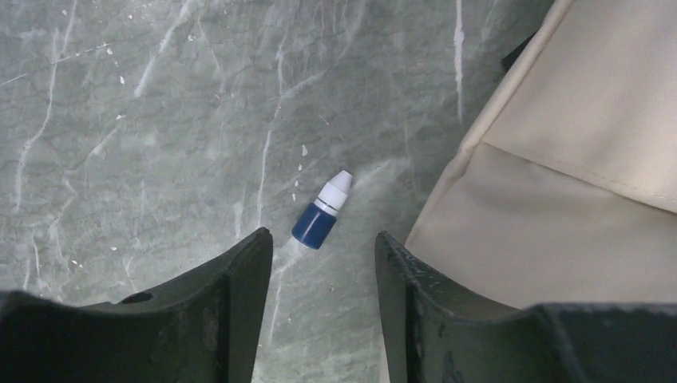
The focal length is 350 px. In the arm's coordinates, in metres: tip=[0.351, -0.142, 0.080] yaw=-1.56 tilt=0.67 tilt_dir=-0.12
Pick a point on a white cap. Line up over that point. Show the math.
White cap: at (332, 195)
Going straight down, the gripper lands at: (317, 199)
Offset right in the picture: about 0.008 m
Offset up in the picture: about 0.002 m
Picture right, in the arm's axes = (cos(yaw), sin(yaw)) = (cos(-1.56), sin(-1.56)) = (0.011, -1.000)
Picture up, in the arm's axes = (-sin(yaw), cos(yaw)) = (1.000, 0.011)
Move = offset right * picture right + offset up * picture up = 0.008 * (0.011, -1.000) + 0.002 * (1.000, 0.011) = (0.002, -0.008) m
Target = tip + move = (0.351, -0.142) + (0.002, -0.008) = (0.353, -0.150) m
Distance to move = sqrt(0.002^2 + (-0.008)^2) = 0.008 m
Lined up already (within 0.02 m)? 0.008 < 0.02, so yes
